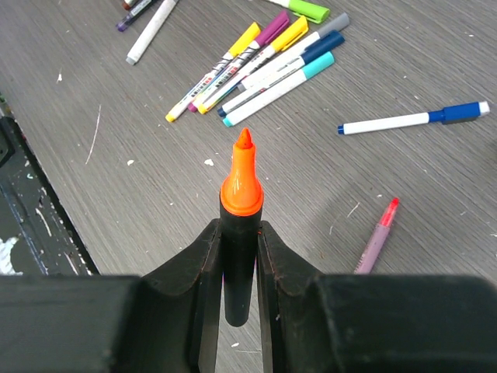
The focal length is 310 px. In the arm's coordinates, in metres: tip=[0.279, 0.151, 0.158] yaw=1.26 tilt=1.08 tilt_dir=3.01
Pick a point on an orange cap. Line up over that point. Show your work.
Orange cap: pixel (242, 193)
Going straight down, the gripper lands at: (292, 234)
Offset right in the picture ≈ 0.015 m (measured in the arm's xy plane; from this camera angle, the point appears left of the landing spot)
Offset up in the picture ≈ 0.010 m
Picture right, in the arm's axes = (cos(yaw), sin(yaw)) = (cos(1.26), sin(1.26)) = (0.306, 0.952)
Picture up, in the arm's axes = (-sin(yaw), cos(yaw)) = (-0.952, 0.306)
Move = offset right × picture right + offset up × picture up = 0.015 × (0.306, 0.952) + 0.010 × (-0.952, 0.306) = (-0.005, 0.017) m
Goal = tip + move = (0.279, 0.151) + (-0.005, 0.017) = (0.274, 0.168) m
Length of the move = √((-0.005)² + 0.017²) = 0.018 m
Already lined up (within 0.02 m)? 0.018 < 0.02, so yes
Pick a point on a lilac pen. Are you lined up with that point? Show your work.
Lilac pen: pixel (373, 248)
Going straight down, the gripper lands at: (292, 234)
Offset right in the picture ≈ 0.069 m
Offset up in the picture ≈ -0.012 m
Picture right, in the arm's axes = (cos(yaw), sin(yaw)) = (cos(1.26), sin(1.26)) = (0.306, 0.952)
Picture up, in the arm's axes = (-sin(yaw), cos(yaw)) = (-0.952, 0.306)
Move = offset right × picture right + offset up × picture up = 0.069 × (0.306, 0.952) + (-0.012) × (-0.952, 0.306) = (0.033, 0.062) m
Goal = tip + move = (0.279, 0.151) + (0.033, 0.062) = (0.312, 0.213) m
Length of the move = √(0.033² + 0.062²) = 0.070 m
Lined up (within 0.02 m)? 0.070 ≥ 0.02, so no
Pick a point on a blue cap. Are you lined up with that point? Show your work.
Blue cap: pixel (324, 44)
Going straight down, the gripper lands at: (292, 234)
Offset right in the picture ≈ 0.039 m
Offset up in the picture ≈ 0.176 m
Picture right, in the arm's axes = (cos(yaw), sin(yaw)) = (cos(1.26), sin(1.26)) = (0.306, 0.952)
Picture up, in the arm's axes = (-sin(yaw), cos(yaw)) = (-0.952, 0.306)
Move = offset right × picture right + offset up × picture up = 0.039 × (0.306, 0.952) + 0.176 × (-0.952, 0.306) = (-0.156, 0.091) m
Goal = tip + move = (0.279, 0.151) + (-0.156, 0.091) = (0.123, 0.242) m
Length of the move = √((-0.156)² + 0.091²) = 0.181 m
Lined up (within 0.02 m)? 0.181 ≥ 0.02, so no
